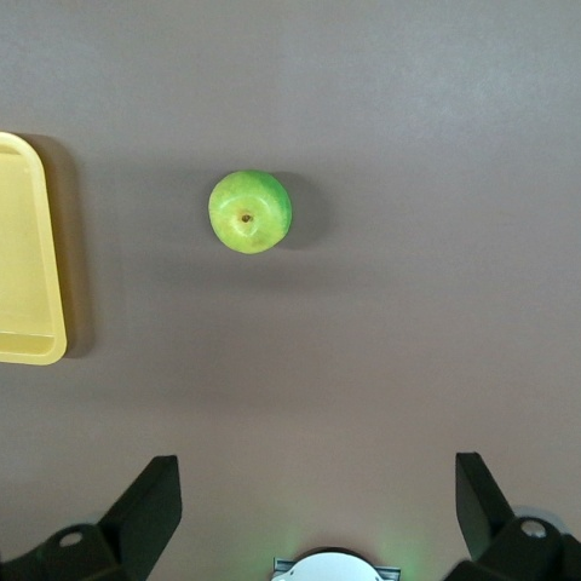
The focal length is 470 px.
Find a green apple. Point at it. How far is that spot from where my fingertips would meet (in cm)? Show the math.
Where the fingertips would meet: pixel (318, 462), depth: about 16.4 cm
Green apple: pixel (251, 208), depth: about 44.2 cm
Forward = object depth - fingertip depth = 44.2 - 16.4 = 27.8 cm
Right of the fingertips: about -8.1 cm
Down from the fingertips: about -13.9 cm
Distance = sqrt(forward^2 + right^2 + down^2) = sqrt(27.8^2 + (-8.1)^2 + (-13.9)^2) = 32.1 cm
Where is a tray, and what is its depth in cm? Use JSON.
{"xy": [11, 314], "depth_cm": 56.1}
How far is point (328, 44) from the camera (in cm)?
45.1
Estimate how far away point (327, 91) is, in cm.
46.6
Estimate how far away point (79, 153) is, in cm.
49.6
